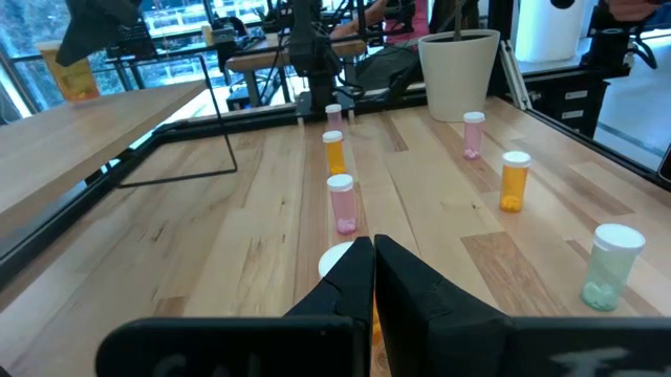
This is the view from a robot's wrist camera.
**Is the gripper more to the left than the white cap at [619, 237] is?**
Yes.

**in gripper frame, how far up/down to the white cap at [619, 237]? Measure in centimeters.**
Move the gripper 4.9cm down.

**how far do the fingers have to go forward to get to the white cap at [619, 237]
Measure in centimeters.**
It's 10.4cm.

